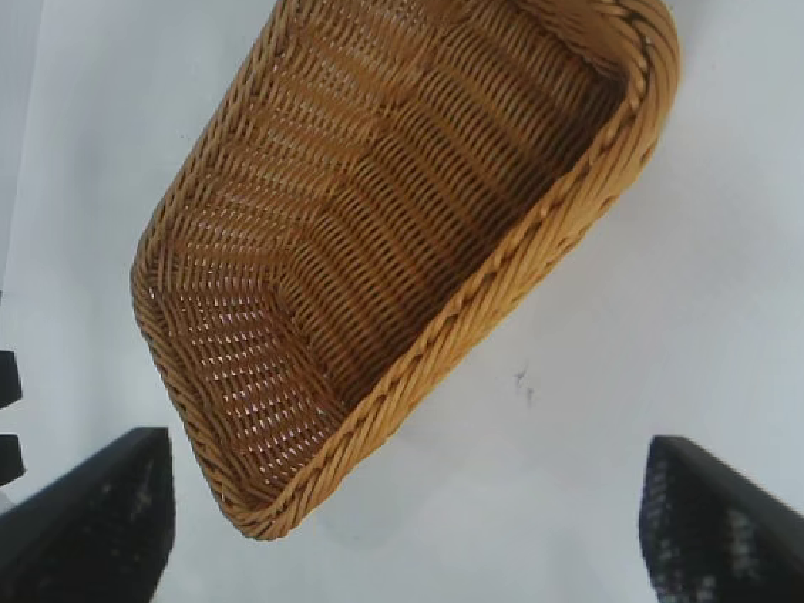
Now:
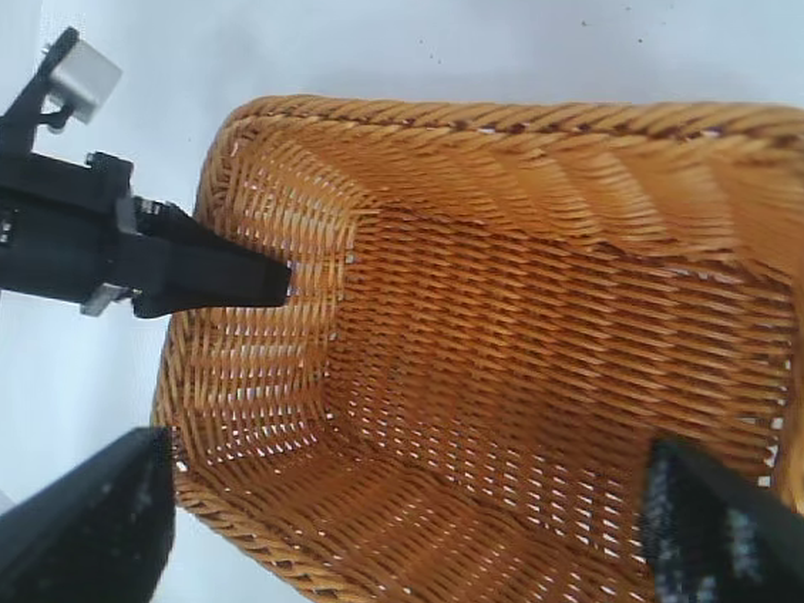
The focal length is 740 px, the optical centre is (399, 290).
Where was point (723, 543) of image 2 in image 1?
on the gripper
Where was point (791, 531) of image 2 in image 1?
on the gripper
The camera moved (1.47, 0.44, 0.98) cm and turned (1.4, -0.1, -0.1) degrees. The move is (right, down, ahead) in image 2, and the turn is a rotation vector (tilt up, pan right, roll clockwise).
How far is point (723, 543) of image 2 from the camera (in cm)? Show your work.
Same point in image 1: it moves with the camera, so can't triangulate
Estimated depth ≈ 9.7 cm
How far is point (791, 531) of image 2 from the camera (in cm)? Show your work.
Same point in image 1: it moves with the camera, so can't triangulate
Estimated depth ≈ 9.1 cm
